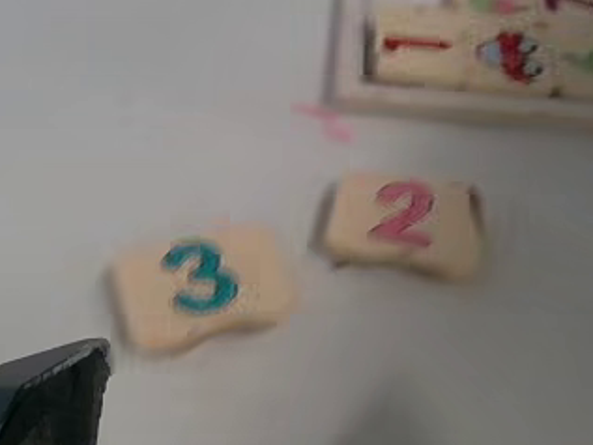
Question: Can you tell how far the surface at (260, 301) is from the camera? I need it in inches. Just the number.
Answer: 6

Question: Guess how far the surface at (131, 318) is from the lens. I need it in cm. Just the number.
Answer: 15

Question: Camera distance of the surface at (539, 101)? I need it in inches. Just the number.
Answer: 8

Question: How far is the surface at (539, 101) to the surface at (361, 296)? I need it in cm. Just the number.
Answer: 9

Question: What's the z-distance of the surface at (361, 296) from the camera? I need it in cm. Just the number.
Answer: 16

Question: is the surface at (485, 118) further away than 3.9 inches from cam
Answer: yes

